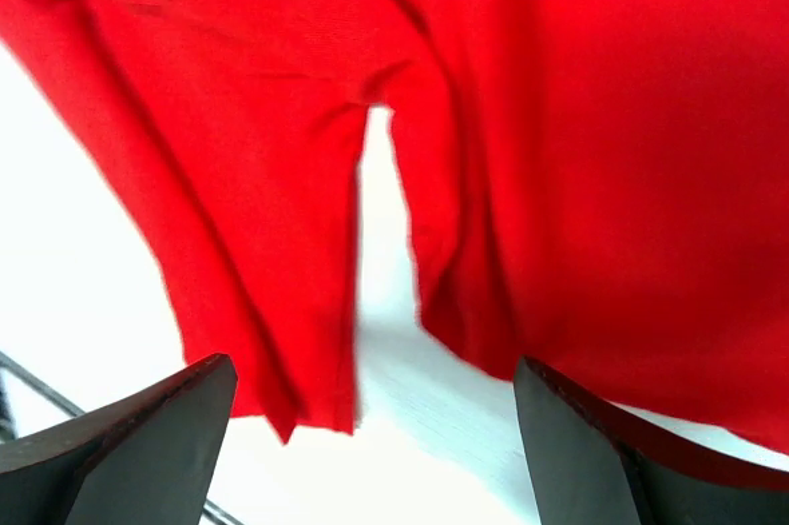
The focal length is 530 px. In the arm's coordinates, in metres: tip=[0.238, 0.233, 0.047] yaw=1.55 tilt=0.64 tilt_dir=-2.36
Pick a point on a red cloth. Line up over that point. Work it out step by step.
Red cloth: pixel (607, 140)
Going straight down, the gripper lands at: (426, 317)
Error right in the picture ≈ 0.047 m
Error up in the picture ≈ 0.061 m
Picture right, in the arm's axes = (cos(yaw), sin(yaw)) = (cos(1.55), sin(1.55)) = (0.021, 1.000)
Picture up, in the arm's axes = (-sin(yaw), cos(yaw)) = (-1.000, 0.021)
Move = error right × picture right + error up × picture up = 0.047 × (0.021, 1.000) + 0.061 × (-1.000, 0.021) = (-0.060, 0.048) m
New position = tip + move = (0.238, 0.233) + (-0.060, 0.048) = (0.178, 0.281) m
Distance to move = √((-0.060)² + 0.048²) = 0.077 m
Lined up before moving (within 0.02 m)? 0.077 ≥ 0.02, so no
